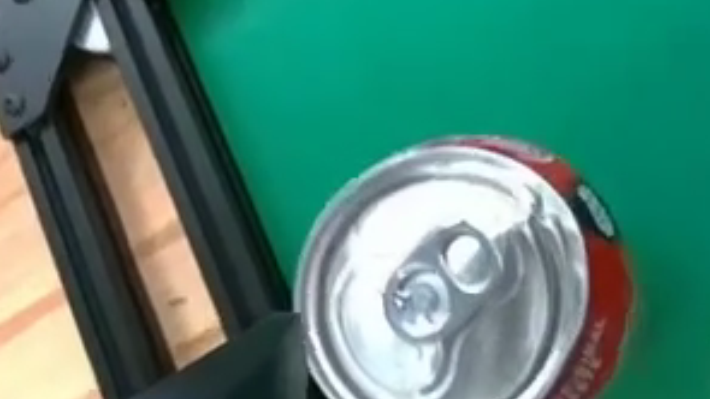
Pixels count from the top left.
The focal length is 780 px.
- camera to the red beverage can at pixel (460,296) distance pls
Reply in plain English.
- The camera is separated from the red beverage can at pixel (460,296) by 13.3 cm.
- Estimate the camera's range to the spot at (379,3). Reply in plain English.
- The distance between the camera and the spot at (379,3) comes out to 28.2 cm.
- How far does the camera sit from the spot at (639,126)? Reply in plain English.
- The camera sees the spot at (639,126) at a depth of 24.2 cm.
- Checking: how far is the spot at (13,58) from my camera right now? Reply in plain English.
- The spot at (13,58) has a depth from the camera of 31.4 cm.
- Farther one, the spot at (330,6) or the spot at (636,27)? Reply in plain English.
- Of the spot at (330,6) and the spot at (636,27), the more distant from the viewpoint is the spot at (330,6).
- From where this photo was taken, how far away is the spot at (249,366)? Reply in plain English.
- From the viewpoint of this photo, the spot at (249,366) is 8.8 cm away.
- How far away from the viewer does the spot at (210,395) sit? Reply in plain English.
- In camera coordinates, the spot at (210,395) has a depth of 8.0 cm.
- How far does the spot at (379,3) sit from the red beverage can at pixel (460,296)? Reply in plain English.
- Between the red beverage can at pixel (460,296) and the spot at (379,3), the distance is 17.3 cm.
